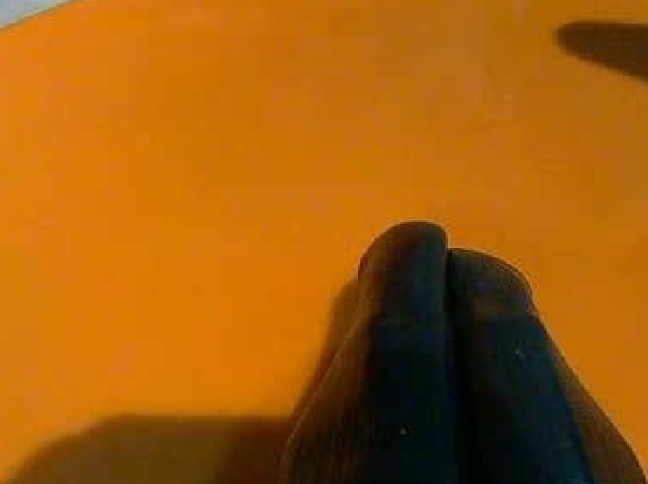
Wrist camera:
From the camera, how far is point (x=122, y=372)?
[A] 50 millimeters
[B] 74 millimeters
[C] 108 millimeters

C

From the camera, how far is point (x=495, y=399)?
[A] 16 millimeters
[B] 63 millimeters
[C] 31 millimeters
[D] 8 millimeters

B

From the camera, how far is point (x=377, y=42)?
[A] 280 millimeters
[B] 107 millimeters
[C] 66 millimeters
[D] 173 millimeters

D

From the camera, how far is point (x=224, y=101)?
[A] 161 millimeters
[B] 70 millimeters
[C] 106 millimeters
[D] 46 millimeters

A

